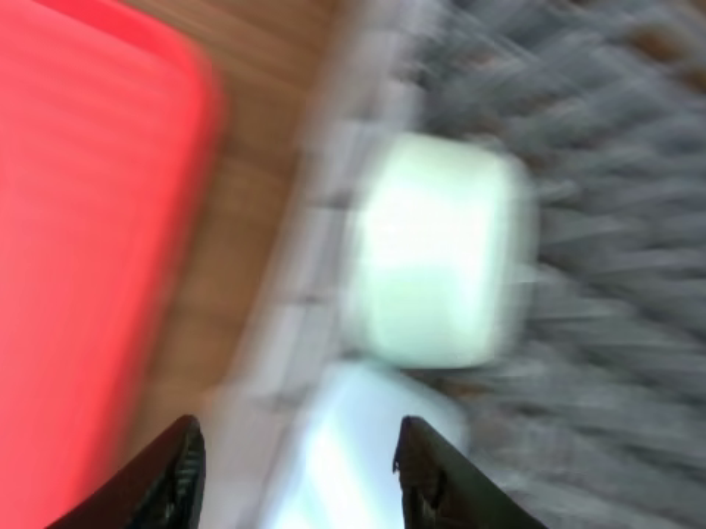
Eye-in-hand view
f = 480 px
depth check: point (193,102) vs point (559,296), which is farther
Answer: point (559,296)
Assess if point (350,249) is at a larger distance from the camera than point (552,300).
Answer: Nope
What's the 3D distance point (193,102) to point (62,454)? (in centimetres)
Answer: 20.7
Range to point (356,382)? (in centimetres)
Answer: 19.0
